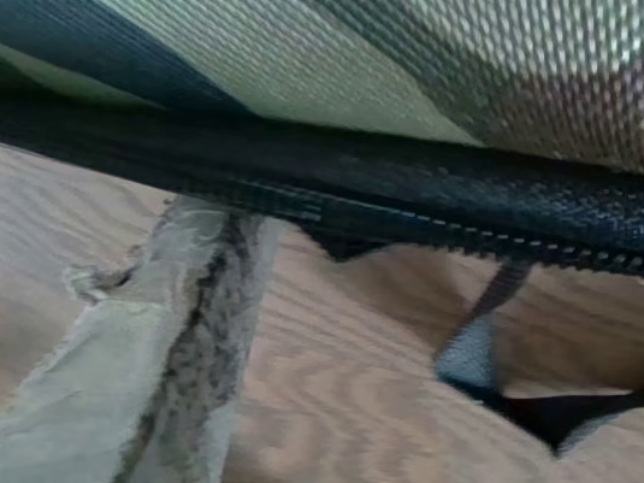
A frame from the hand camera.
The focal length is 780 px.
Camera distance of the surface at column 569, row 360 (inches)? It's roughly 10.8 in from the lens.
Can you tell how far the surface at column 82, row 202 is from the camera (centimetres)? Depth: 44.5 cm.
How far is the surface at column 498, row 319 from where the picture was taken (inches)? About 11.2 in from the camera.
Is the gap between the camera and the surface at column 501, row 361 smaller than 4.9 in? no
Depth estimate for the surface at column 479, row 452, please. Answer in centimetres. Somewhere near 33.1 cm.
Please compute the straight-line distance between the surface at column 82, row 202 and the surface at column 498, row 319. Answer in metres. Around 0.254 m.
